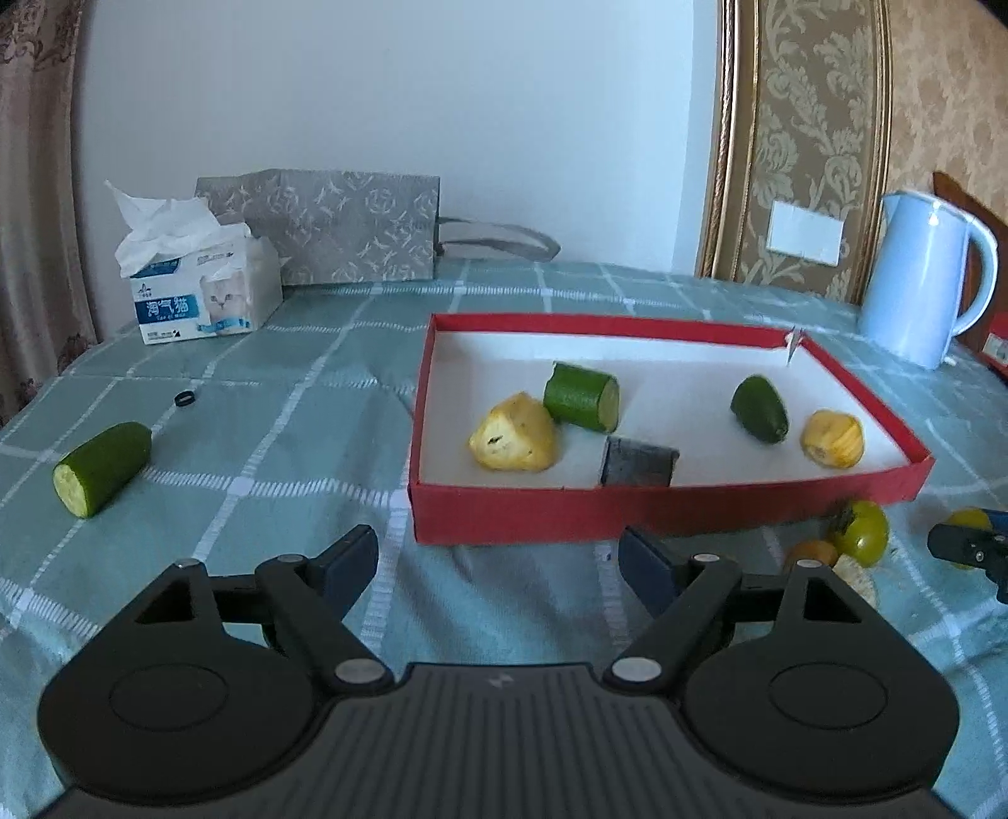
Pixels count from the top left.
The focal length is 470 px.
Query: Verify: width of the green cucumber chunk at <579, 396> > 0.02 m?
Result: yep
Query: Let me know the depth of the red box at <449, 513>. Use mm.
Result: Roughly 180 mm.
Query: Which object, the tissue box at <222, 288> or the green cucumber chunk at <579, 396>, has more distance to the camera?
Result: The tissue box sits farther back.
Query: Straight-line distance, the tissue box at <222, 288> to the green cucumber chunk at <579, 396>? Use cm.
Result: About 32 cm apart.
